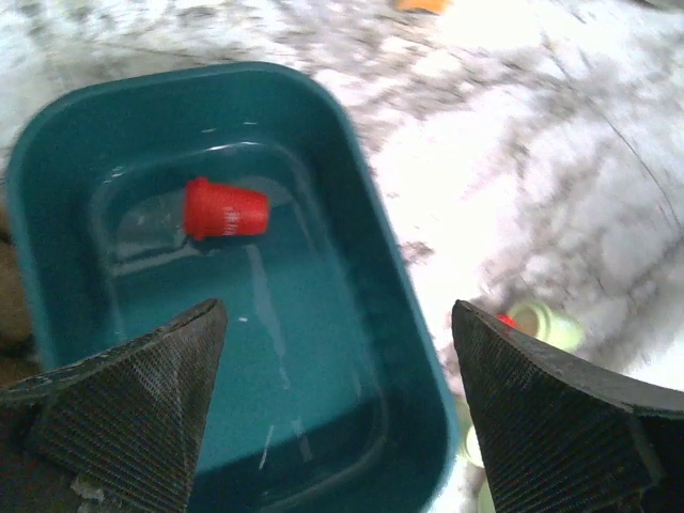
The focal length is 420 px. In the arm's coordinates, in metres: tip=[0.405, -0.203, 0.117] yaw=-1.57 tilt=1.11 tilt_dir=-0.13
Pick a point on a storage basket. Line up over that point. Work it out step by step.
Storage basket: pixel (363, 214)
Where the gripper would land: (287, 326)
Error right in the picture ~ 0.034 m
Error up in the picture ~ 0.057 m
Picture right, in the arm's axes = (cos(yaw), sin(yaw)) = (cos(-1.57), sin(-1.57)) = (0.001, -1.000)
Picture up, in the arm's axes = (-sin(yaw), cos(yaw)) = (1.000, 0.001)
Move = error right * picture right + error up * picture up = 0.034 * (0.001, -1.000) + 0.057 * (1.000, 0.001) = (0.057, -0.034) m
New position = tip + move = (0.405, -0.203) + (0.057, -0.034) = (0.462, -0.237) m
Distance to move = sqrt(0.057**2 + (-0.034)**2) = 0.066 m
Lined up before moving (within 0.02 m)? 0.066 >= 0.02, so no
